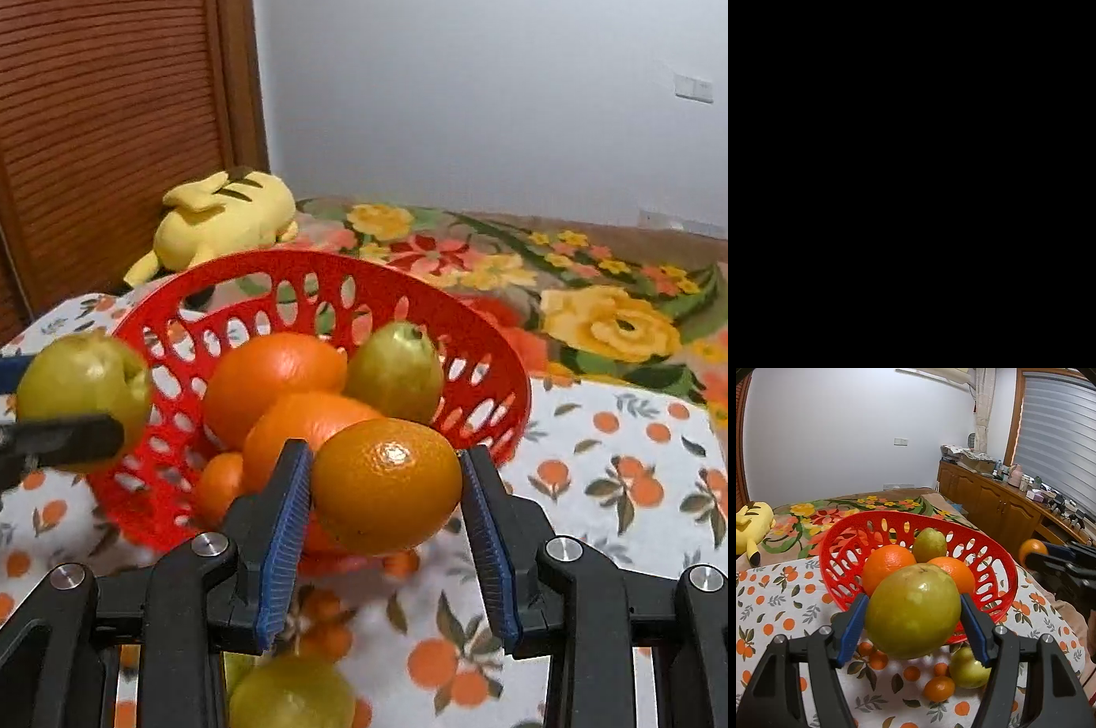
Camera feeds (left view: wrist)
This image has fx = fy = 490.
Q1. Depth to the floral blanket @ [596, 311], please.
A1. 943 mm

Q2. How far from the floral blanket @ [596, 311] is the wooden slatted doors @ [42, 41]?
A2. 1264 mm

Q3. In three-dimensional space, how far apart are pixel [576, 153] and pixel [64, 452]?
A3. 2080 mm

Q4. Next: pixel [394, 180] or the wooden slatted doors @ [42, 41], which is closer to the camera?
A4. The wooden slatted doors @ [42, 41]

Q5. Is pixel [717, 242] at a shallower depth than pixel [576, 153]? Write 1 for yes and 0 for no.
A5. 1

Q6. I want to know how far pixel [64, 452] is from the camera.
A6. 146 mm

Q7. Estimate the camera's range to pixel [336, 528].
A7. 114 mm

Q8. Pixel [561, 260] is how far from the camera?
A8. 1130 mm

